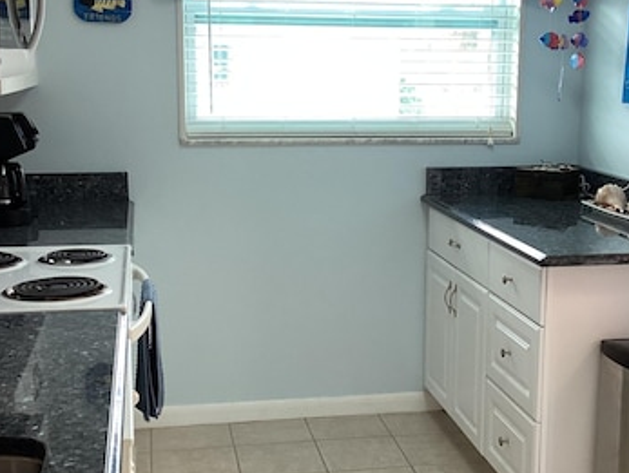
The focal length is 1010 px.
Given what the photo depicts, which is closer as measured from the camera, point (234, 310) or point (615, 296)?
point (615, 296)

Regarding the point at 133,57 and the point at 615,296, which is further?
the point at 133,57

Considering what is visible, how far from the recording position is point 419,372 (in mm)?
4183

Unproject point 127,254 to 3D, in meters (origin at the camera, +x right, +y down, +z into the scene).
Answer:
(-0.53, 0.05, 2.88)

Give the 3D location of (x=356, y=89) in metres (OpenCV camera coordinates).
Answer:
(0.16, -0.57, 3.95)

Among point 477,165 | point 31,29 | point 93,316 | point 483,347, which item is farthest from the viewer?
point 477,165

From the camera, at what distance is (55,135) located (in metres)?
3.75

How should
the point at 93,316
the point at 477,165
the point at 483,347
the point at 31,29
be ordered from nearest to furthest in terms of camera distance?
1. the point at 93,316
2. the point at 31,29
3. the point at 483,347
4. the point at 477,165

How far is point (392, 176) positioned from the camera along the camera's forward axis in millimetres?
4003

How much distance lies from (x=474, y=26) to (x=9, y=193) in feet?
6.17

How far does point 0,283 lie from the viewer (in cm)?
254

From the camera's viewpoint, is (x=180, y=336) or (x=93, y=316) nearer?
(x=93, y=316)

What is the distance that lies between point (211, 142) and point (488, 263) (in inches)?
46.3

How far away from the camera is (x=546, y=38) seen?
156 inches

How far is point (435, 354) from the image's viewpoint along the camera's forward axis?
3.98m

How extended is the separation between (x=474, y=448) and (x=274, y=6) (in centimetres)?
183

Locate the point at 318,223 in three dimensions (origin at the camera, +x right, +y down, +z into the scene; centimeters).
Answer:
(1, -5, 399)

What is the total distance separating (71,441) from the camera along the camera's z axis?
5.01 feet

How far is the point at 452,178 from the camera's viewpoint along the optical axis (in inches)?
158

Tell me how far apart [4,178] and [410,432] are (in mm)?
1800

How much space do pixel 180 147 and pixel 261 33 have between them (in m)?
0.53

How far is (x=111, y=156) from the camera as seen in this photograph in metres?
3.80

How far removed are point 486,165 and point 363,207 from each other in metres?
0.53
